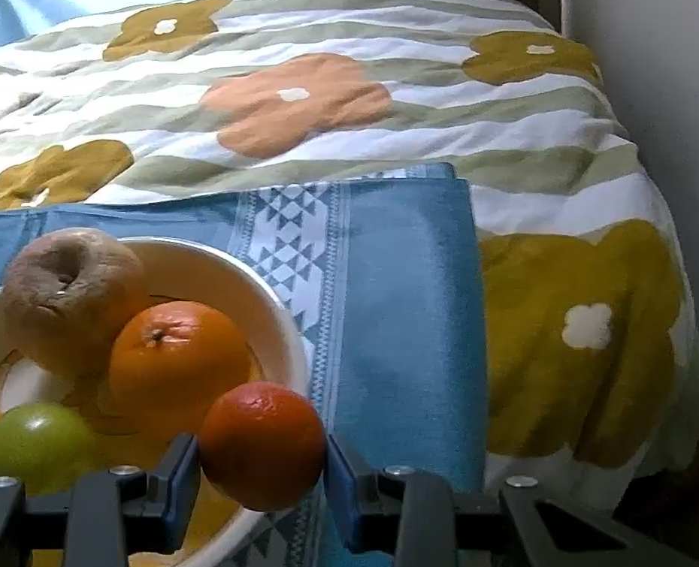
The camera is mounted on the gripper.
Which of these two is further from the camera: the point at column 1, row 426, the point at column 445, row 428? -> The point at column 445, row 428.
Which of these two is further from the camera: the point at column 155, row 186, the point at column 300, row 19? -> The point at column 300, row 19.
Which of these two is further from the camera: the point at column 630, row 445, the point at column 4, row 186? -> The point at column 4, row 186.
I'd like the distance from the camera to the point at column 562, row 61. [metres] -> 0.818 m.
